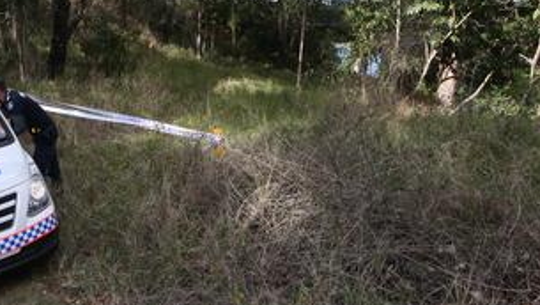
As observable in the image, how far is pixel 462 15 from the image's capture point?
11484 mm

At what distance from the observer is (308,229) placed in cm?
436

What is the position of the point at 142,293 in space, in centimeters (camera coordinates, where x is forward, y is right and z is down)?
(399, -102, 109)

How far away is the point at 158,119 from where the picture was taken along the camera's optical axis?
8.68 meters

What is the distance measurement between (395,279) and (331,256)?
18.2 inches

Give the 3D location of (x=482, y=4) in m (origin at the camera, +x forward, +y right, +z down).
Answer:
(11.60, 4.72, -3.38)

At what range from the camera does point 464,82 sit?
553 inches

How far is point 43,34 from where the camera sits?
17.9 meters

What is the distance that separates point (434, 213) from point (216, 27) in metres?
22.3

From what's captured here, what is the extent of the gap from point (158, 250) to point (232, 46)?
2142cm

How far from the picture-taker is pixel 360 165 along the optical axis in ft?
16.1

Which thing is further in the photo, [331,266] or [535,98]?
[535,98]

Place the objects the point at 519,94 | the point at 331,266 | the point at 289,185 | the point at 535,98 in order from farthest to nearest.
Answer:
the point at 519,94, the point at 535,98, the point at 289,185, the point at 331,266

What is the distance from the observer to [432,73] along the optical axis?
13905 millimetres

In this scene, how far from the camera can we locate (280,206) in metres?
4.59

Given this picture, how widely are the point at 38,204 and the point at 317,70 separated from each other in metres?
15.6

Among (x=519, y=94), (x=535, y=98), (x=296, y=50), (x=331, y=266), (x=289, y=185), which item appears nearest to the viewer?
(x=331, y=266)

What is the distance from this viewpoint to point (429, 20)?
447 inches

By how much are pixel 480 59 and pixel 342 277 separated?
11.4 metres

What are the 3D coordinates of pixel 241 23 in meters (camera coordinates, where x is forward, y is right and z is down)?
(24.61, -1.48, -6.48)

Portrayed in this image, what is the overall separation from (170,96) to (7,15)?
7293 mm

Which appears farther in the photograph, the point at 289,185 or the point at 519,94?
the point at 519,94

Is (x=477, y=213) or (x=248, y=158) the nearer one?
(x=477, y=213)
